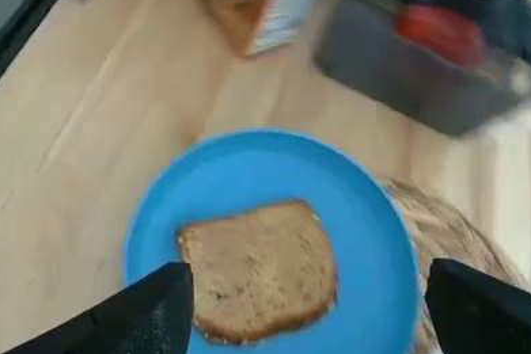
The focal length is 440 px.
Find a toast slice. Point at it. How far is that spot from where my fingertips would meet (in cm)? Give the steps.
Where the fingertips would meet: pixel (317, 270), depth ~ 10.9 cm
Toast slice: pixel (255, 252), depth ~ 29.1 cm
Ahead = object depth - fingertip depth = 29.1 - 10.9 = 18.2 cm
Right of the fingertips ~ -2.3 cm
Down from the fingertips ~ 1.9 cm
Total distance = sqrt(ahead**2 + right**2 + down**2) = sqrt(18.2**2 + (-2.3)**2 + 1.9**2) = 18.4 cm
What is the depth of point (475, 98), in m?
0.369
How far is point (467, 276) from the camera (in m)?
0.093
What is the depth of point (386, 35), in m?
0.340
